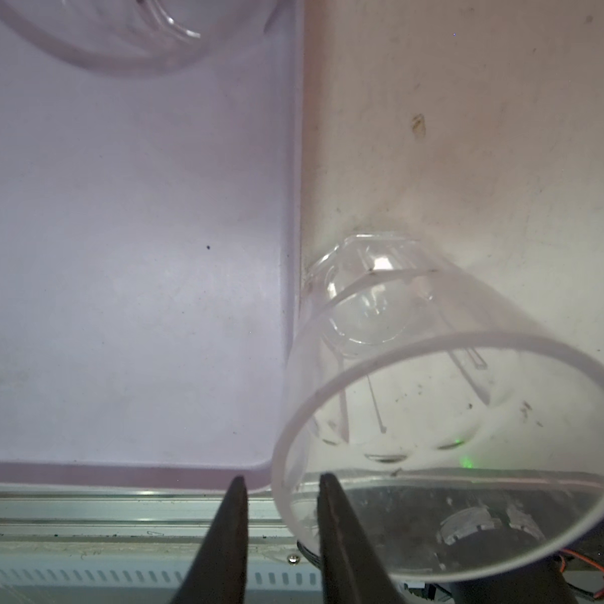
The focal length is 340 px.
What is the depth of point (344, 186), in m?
0.140
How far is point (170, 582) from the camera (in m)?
0.286
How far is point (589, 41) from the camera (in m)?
0.116
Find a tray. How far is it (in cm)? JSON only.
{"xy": [57, 223], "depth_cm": 15.2}
